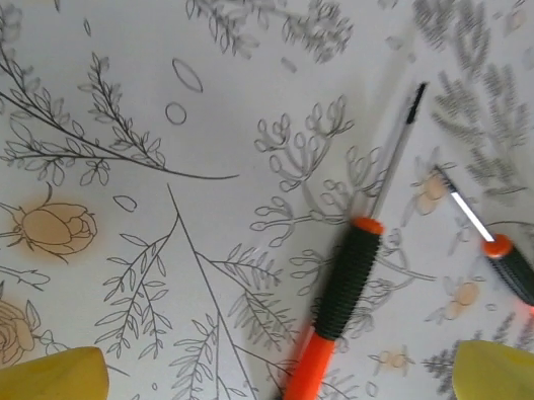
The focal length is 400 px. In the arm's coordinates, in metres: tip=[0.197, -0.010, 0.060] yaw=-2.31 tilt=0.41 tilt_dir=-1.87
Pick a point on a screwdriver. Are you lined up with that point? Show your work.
Screwdriver: at (509, 263)
Spot straight below the gripper: (228, 283)
Offset right in the picture ≈ 0.122 m
Offset up in the picture ≈ -0.009 m (measured parallel to the ground, though from here the point appears above the landing spot)
Picture right, in the arm's axes = (cos(yaw), sin(yaw)) = (cos(-2.31), sin(-2.31)) = (-0.674, -0.739)
Picture up, in the arm's axes = (-sin(yaw), cos(yaw)) = (0.739, -0.674)
Move = offset right × picture right + offset up × picture up = 0.122 × (-0.674, -0.739) + (-0.009) × (0.739, -0.674) = (-0.089, -0.084) m
Goal = tip + move = (0.197, -0.010) + (-0.089, -0.084) = (0.108, -0.094) m
Distance to move = √((-0.089)² + (-0.084)²) = 0.122 m
Lined up (within 0.02 m)? 0.122 ≥ 0.02, so no
